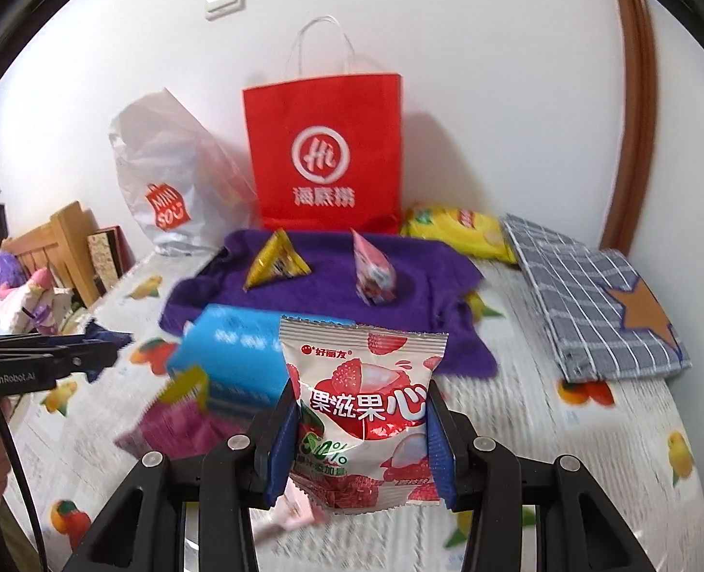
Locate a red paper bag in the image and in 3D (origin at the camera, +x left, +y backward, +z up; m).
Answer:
[326, 161], at (0.037, -0.395, 0.176)

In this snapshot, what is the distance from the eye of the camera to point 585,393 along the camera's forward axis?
0.218 m

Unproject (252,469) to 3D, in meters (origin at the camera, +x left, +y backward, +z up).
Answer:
(0.028, -0.066, -0.049)

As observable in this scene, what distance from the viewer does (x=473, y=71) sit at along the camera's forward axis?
379 mm

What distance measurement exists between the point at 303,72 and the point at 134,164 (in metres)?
0.325

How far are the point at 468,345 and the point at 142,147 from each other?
51.9cm

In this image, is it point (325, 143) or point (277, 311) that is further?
point (325, 143)

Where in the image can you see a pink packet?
(372, 271)

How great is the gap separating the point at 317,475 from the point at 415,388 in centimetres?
4.6

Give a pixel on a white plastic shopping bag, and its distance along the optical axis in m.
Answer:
(172,175), 0.386 m

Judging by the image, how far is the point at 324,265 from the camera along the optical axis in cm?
42.6

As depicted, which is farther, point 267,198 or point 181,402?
point 267,198

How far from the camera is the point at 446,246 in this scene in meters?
0.395

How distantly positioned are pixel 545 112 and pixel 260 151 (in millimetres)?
491

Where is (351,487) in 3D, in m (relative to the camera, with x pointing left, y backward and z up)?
(0.001, -0.087, -0.070)

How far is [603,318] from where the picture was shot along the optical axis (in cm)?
28.0

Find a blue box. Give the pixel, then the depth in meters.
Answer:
[231,354], 0.217 meters

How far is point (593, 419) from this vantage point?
0.193 m

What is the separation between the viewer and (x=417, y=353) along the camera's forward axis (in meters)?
0.104

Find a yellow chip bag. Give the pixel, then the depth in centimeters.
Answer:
(456, 228), 43.7 centimeters

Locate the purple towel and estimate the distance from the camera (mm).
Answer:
[326,297], 365 mm

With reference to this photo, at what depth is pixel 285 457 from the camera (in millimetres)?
76

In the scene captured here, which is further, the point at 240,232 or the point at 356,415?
the point at 240,232
